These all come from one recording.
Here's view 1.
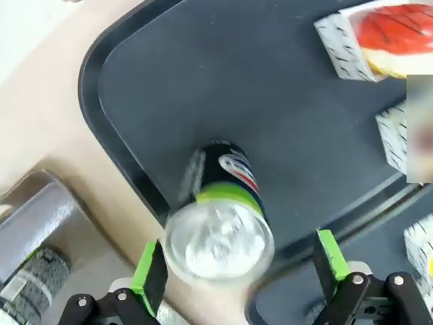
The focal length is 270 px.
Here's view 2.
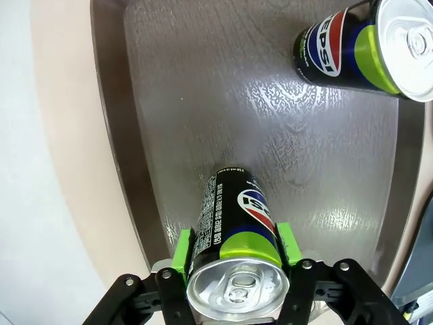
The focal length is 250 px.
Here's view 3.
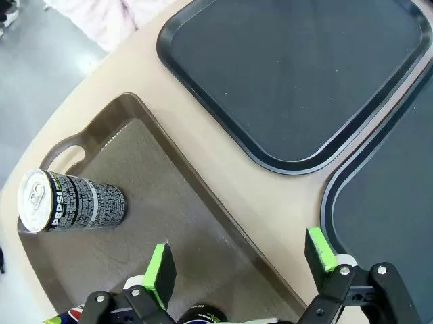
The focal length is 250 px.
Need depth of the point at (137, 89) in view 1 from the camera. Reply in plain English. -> The range from the camera to the point at (137, 89) in view 1 is 8.2 inches.
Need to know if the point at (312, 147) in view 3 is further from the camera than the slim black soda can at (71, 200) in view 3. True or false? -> True
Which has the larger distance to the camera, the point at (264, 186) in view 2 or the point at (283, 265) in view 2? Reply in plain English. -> Between the point at (264, 186) in view 2 and the point at (283, 265) in view 2, the object deeper in the scene is the point at (264, 186) in view 2.
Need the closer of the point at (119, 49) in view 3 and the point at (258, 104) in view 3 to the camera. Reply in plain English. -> Between the point at (119, 49) in view 3 and the point at (258, 104) in view 3, the lens is nearest to the point at (258, 104) in view 3.
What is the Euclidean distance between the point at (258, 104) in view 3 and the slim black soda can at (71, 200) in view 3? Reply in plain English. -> The segment joining the point at (258, 104) in view 3 and the slim black soda can at (71, 200) in view 3 has a length of 7.9 inches.
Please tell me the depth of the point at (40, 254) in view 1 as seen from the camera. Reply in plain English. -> The distance from the camera to the point at (40, 254) in view 1 is 9.5 inches.
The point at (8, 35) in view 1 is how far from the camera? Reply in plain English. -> Relative to the camera, the point at (8, 35) in view 1 sits at a depth of 7.6 inches.
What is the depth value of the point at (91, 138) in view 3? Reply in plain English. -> Along the camera's viewing axis, the point at (91, 138) in view 3 is 11.0 inches out.
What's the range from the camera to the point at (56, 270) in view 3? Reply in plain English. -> From the look of it, the point at (56, 270) in view 3 is 11.0 inches from the camera.
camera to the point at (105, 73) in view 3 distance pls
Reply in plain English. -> The camera is separated from the point at (105, 73) in view 3 by 11.9 inches.
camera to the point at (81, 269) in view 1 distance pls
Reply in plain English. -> In camera coordinates, the point at (81, 269) in view 1 has a depth of 10.7 inches.
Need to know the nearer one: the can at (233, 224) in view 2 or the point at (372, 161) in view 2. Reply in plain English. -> Looking at the can at (233, 224) in view 2 and the point at (372, 161) in view 2, what sits nearer the lens is the can at (233, 224) in view 2.
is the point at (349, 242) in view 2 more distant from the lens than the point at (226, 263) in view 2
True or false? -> True
